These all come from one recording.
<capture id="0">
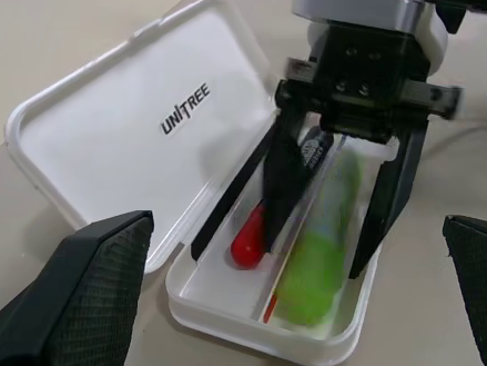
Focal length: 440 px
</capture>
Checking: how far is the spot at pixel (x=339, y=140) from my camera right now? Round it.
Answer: 0.29 meters
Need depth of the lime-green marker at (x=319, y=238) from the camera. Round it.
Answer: 0.21 meters
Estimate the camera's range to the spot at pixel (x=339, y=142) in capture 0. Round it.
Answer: 0.28 meters
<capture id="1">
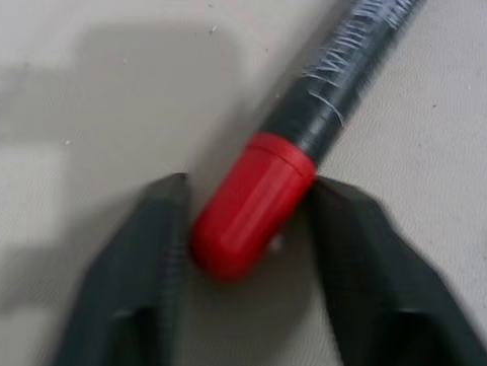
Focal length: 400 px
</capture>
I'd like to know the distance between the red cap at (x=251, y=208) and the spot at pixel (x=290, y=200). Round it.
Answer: 0.01 meters
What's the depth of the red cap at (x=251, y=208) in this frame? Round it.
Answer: 0.09 meters
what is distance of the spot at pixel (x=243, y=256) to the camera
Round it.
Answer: 0.09 meters
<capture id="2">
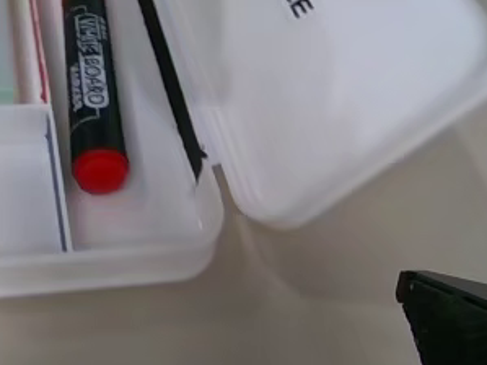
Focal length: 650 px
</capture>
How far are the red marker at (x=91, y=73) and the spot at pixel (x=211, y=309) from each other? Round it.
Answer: 0.09 meters
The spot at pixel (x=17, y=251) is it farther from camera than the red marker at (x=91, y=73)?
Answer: No
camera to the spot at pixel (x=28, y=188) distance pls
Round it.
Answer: 0.20 meters
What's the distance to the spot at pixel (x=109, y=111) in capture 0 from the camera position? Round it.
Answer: 0.21 meters
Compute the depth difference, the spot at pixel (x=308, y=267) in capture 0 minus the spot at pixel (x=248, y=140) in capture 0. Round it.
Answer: -0.09 meters
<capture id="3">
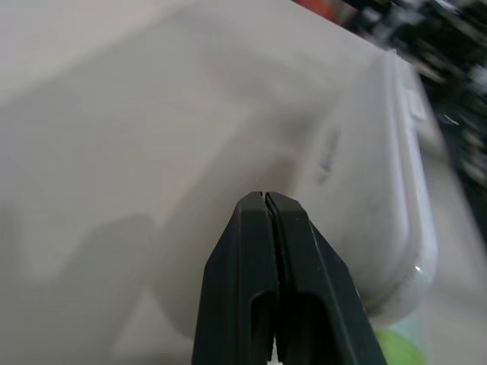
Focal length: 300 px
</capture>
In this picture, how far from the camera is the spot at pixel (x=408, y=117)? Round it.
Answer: 0.12 meters
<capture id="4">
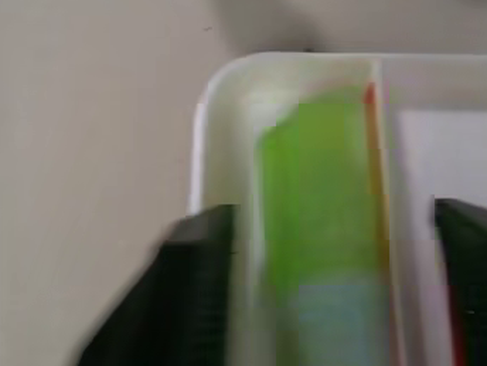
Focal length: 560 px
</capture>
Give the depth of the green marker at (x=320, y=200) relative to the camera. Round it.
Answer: 0.12 meters
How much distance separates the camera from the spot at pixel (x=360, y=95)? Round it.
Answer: 0.13 meters
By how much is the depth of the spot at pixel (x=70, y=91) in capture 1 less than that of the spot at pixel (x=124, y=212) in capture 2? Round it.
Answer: 0.10 meters
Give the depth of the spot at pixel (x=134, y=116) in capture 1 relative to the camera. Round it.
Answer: 0.11 meters
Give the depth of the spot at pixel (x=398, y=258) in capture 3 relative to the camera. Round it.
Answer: 0.07 meters
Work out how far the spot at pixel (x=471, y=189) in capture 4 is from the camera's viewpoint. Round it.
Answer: 0.13 meters
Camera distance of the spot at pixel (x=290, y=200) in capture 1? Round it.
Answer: 0.09 meters
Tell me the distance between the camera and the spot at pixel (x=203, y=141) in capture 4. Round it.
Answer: 0.13 meters
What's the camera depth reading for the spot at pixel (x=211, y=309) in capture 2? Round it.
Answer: 0.20 meters
